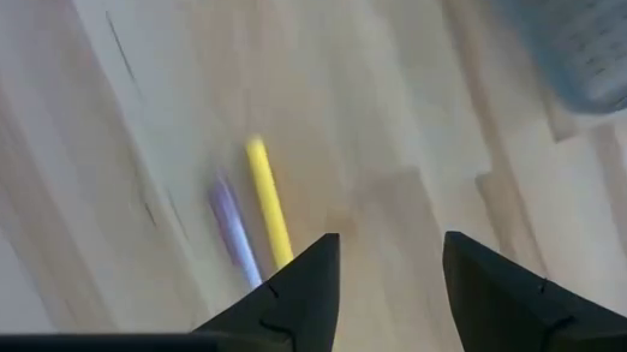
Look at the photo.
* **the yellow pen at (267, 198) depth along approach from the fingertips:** 3.8 inches
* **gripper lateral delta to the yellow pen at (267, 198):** left by 2.4 inches
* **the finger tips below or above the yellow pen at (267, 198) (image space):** below
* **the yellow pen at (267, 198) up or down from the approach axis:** down
